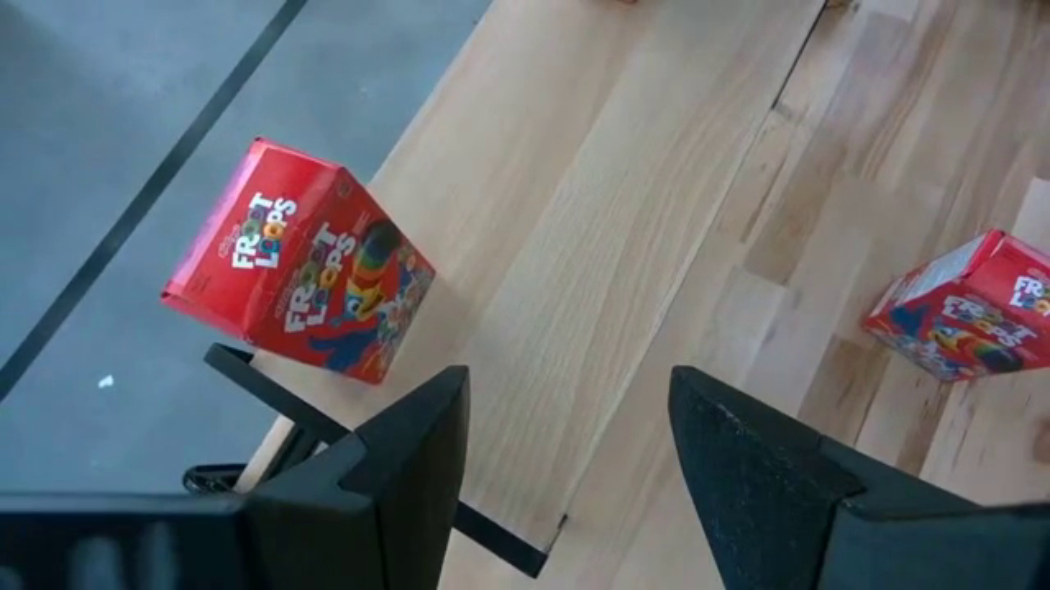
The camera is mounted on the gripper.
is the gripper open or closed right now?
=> it's open, with a wide gap between the two fingers.
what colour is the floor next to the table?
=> bluish grey
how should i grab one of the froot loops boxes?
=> grip opposite sides gently, don't crush it
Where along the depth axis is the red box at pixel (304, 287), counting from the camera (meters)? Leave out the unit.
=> 0.201
